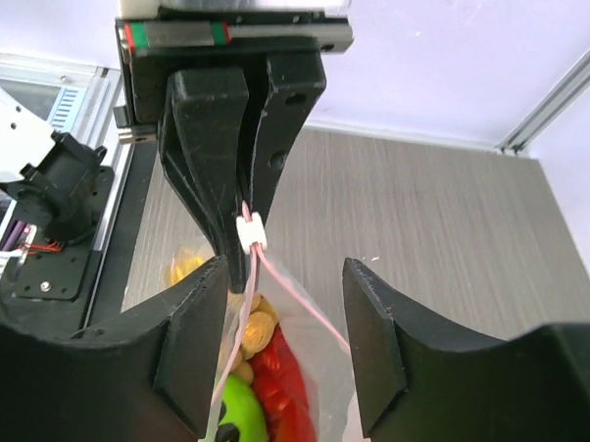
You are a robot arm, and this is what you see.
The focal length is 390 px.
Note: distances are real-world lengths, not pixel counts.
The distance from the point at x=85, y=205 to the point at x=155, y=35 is 428 millimeters.
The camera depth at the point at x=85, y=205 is 474 millimeters.
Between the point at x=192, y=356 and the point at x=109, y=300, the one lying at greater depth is the point at x=109, y=300.
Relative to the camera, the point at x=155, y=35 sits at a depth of 110 millimeters.
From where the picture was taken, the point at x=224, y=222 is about 170 millimeters away.
